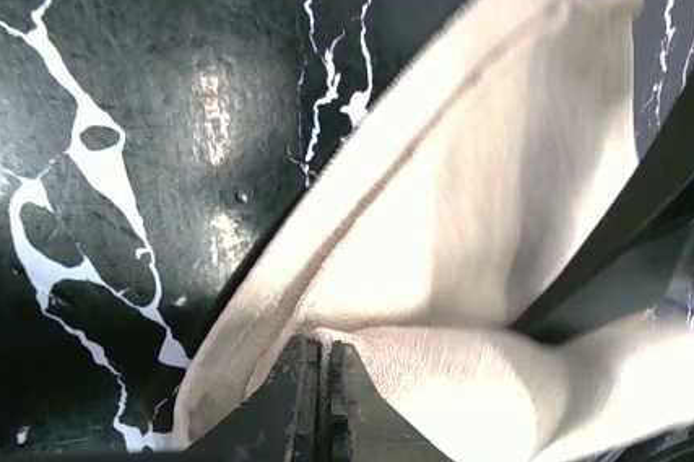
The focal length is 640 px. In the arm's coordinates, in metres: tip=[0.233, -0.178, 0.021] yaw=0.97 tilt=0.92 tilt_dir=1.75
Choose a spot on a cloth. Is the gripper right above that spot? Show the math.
Cloth: pixel (477, 174)
Where the gripper would land: (329, 356)
Offset right in the image: about 0.072 m
Offset up in the image: about 0.036 m
Image right, in the arm's axes = (cos(yaw), sin(yaw)) = (cos(0.97), sin(0.97)) = (0.565, 0.825)
Image up, in the arm's axes = (-sin(yaw), cos(yaw)) = (-0.825, 0.565)
Move = offset right * image right + offset up * image up = 0.072 * (0.565, 0.825) + 0.036 * (-0.825, 0.565) = (0.011, 0.080) m
Target = tip + move = (0.233, -0.178) + (0.011, 0.080) = (0.244, -0.098) m
Distance to move = sqrt(0.011^2 + 0.080^2) = 0.081 m
Lined up (within 0.02 m)? 0.081 >= 0.02, so no
